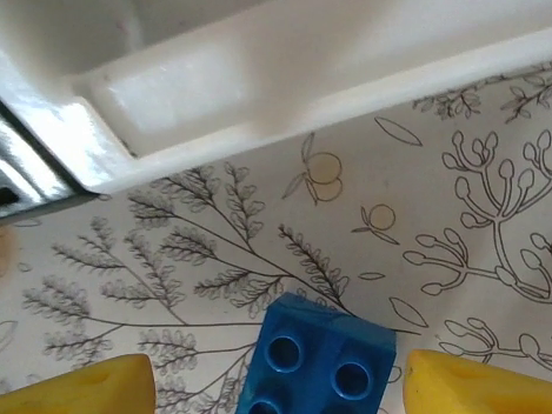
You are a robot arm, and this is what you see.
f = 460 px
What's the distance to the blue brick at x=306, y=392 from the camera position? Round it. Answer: Approx. 0.10 m.
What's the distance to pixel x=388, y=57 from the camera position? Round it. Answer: Approx. 0.09 m.
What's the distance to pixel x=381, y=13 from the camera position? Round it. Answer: Approx. 0.08 m.
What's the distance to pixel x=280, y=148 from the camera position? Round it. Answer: Approx. 0.13 m.
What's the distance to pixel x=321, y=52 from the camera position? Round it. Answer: Approx. 0.09 m.
